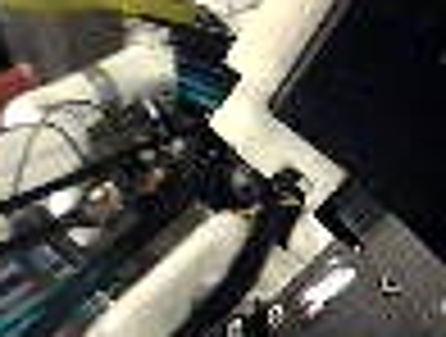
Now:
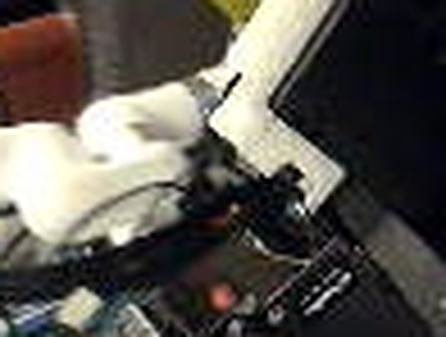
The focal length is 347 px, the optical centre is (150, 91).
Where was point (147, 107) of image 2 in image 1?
[51, 95]
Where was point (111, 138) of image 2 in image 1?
[21, 121]
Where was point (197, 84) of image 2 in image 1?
[95, 72]
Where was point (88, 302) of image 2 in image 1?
out of view
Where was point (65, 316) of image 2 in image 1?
out of view
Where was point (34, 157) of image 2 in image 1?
out of view
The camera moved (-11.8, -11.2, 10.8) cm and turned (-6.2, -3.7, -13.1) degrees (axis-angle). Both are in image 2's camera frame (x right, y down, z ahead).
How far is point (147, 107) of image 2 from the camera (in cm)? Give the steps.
Match in image 1: (51, 95)
Lens distortion: small
Without the rotation = (51, 95) rotated by (6.2, 3.7, 13.1) degrees = (80, 38)
Shift in y = 38 - 107 = -69 px
Pixels from centre = 38 - 91 = -53 px
Depth = (focal length * move down - pixels from centre * move ahead) / shift = (347 * (-11.2) - (-53) * 10.8) / (-69) = (-3886.4 - (-572.4)) / (-69) = -3314 / (-69) = 48.0 cm
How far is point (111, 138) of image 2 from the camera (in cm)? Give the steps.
Match in image 1: (21, 121)
Lens distortion: too large to triangulate
Depth by eye: about 42.5 cm
